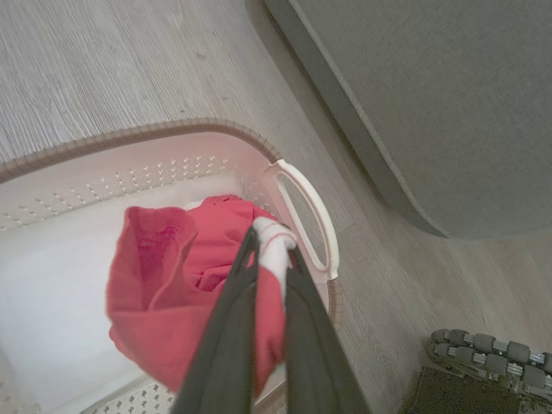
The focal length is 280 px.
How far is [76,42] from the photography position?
382 millimetres

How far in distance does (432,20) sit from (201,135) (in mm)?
234

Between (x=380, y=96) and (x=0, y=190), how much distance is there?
357 millimetres

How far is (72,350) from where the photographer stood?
0.855 feet

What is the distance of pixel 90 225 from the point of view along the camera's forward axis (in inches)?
10.71

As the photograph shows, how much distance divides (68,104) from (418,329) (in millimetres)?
622

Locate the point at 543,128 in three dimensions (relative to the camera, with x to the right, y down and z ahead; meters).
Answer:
(0.225, -0.066, 0.224)

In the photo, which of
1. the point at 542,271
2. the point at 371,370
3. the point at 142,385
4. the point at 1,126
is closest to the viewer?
the point at 142,385

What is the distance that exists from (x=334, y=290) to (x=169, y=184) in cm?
19.8

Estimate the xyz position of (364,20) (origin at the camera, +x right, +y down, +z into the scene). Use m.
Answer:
(0.095, -0.201, 0.291)

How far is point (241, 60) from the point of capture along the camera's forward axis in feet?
1.531

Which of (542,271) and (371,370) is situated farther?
(542,271)

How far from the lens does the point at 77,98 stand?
0.368 metres

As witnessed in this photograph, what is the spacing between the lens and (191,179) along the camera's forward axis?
308 millimetres

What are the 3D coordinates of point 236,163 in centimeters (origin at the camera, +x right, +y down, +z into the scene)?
(-4.1, -4.5, 28.7)

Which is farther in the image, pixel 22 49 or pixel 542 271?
pixel 542 271

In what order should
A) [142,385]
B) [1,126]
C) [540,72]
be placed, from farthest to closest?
[1,126] → [142,385] → [540,72]

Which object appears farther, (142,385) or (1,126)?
(1,126)

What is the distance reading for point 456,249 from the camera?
1.734 feet

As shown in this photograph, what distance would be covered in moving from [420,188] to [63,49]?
0.513 meters

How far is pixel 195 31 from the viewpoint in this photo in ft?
1.476

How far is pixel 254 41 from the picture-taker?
0.484m

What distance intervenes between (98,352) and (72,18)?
0.452 m
